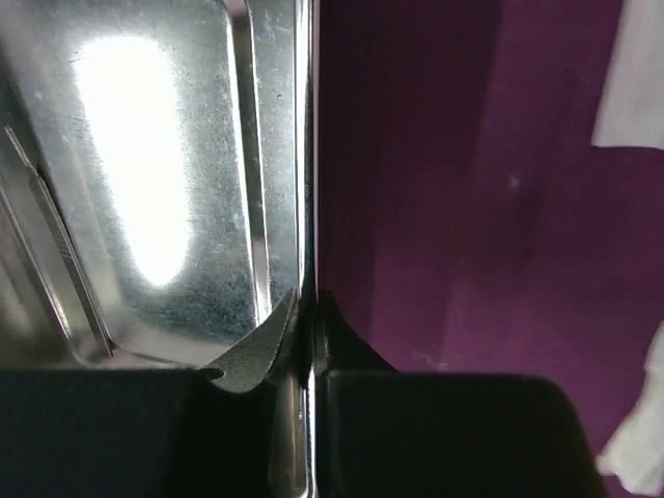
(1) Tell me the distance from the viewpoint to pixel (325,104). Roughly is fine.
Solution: Around 143 mm.
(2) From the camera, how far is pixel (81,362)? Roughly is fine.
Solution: Around 212 mm.
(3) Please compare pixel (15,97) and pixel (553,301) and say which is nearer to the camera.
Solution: Pixel (553,301).
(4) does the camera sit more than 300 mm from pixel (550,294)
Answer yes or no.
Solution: No.
